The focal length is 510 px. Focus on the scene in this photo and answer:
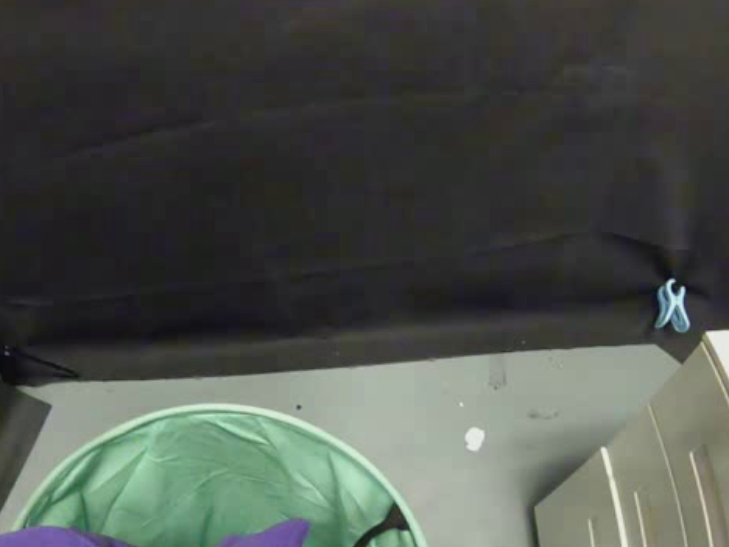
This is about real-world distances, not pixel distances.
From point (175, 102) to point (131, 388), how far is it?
726 mm

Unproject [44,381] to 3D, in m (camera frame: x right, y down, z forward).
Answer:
(-0.718, 0.251, 0.925)

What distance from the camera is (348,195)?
731mm

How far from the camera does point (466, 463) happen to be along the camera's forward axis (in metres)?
0.90

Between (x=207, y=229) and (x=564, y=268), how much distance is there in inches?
26.13

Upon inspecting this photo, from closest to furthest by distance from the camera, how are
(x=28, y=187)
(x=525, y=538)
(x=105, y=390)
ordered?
1. (x=28, y=187)
2. (x=525, y=538)
3. (x=105, y=390)

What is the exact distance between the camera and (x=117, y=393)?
3.128ft

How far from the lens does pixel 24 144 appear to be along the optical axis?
1.750ft

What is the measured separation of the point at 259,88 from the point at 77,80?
22.2 centimetres

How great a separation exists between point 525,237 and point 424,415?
44.8 cm

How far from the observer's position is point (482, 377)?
105.0cm

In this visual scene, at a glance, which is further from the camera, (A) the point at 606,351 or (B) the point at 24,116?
(A) the point at 606,351

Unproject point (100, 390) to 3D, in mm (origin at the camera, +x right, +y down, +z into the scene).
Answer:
(-581, 279, 954)

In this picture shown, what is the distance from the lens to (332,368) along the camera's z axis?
104.6cm

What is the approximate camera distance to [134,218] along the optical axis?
680mm

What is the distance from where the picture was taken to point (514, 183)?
76.3cm

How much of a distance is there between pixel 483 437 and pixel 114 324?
2.541ft

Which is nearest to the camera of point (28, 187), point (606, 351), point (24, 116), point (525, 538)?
point (24, 116)

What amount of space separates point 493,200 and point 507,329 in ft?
1.26

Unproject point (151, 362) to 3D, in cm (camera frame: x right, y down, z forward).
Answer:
(-43.9, 20.1, 94.3)

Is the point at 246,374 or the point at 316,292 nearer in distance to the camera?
the point at 316,292

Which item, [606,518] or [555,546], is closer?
[606,518]

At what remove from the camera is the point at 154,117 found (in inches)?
22.43
